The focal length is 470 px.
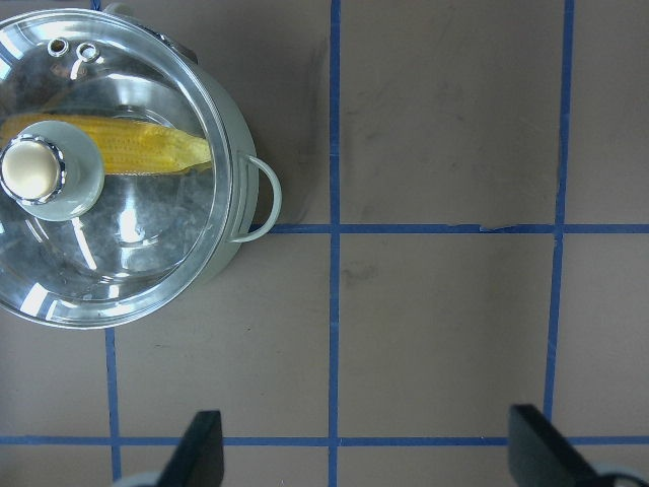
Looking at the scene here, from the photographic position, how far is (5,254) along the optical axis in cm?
38.1

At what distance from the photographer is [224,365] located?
51.3 cm

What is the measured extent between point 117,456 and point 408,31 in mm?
557

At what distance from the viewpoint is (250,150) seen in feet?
1.35

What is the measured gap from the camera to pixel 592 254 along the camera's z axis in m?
0.50

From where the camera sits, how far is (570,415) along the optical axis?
51.7 centimetres

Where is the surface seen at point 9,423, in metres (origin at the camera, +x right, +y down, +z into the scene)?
(-0.361, 0.206, 0.523)

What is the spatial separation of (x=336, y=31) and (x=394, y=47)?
0.06m

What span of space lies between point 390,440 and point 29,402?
1.329 feet

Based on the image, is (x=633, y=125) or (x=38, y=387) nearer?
(x=633, y=125)

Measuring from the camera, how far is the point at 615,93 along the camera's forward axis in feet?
1.56

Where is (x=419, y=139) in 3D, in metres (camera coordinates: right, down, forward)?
(0.091, -0.104, 0.484)

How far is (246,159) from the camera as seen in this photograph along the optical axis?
0.37 m

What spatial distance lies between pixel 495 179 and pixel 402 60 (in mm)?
155

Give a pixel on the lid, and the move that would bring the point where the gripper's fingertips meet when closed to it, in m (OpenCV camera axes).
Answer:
(132,253), offset (-0.183, -0.049, 0.246)

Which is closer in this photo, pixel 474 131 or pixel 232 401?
pixel 474 131

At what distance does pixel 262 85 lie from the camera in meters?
0.48
